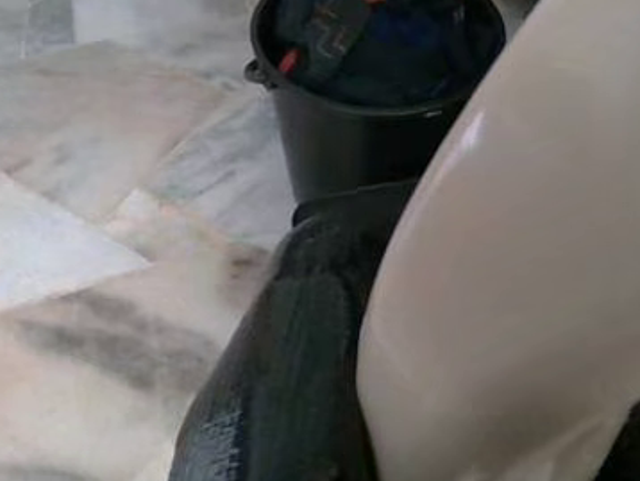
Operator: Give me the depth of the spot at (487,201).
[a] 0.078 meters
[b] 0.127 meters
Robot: a
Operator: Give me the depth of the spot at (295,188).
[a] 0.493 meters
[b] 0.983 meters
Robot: b
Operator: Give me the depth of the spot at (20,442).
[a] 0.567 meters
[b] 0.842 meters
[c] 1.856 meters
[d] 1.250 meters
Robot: b
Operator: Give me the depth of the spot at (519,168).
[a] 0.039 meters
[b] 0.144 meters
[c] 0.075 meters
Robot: c
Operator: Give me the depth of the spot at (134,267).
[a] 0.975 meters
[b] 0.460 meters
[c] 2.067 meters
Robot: a
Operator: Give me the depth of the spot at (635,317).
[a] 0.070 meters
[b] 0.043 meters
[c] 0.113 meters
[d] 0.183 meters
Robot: a
